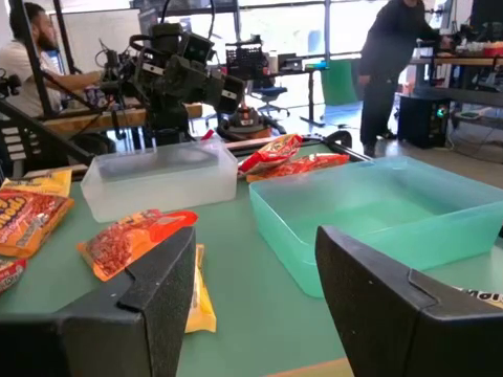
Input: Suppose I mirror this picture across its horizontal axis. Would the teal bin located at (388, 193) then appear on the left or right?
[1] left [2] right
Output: 2
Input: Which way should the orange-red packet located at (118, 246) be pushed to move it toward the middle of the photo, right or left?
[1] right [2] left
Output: 1
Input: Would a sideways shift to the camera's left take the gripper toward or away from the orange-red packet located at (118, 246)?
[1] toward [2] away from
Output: 1
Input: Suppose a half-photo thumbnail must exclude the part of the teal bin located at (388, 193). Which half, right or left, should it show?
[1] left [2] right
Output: 1
